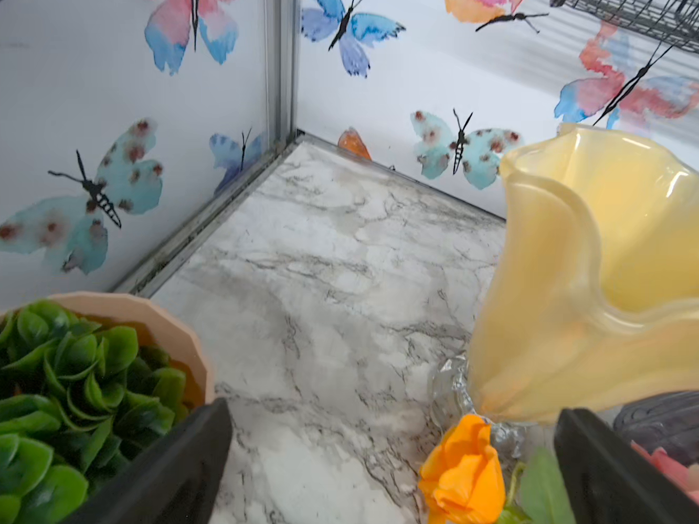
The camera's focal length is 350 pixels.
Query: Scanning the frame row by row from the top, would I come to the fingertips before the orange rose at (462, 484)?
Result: yes
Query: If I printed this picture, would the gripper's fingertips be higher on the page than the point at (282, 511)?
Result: yes
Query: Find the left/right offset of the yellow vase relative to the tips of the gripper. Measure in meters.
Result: right 0.152
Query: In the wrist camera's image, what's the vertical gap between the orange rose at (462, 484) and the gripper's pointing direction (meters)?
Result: down 0.157
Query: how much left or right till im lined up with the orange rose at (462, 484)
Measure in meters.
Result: right 0.045
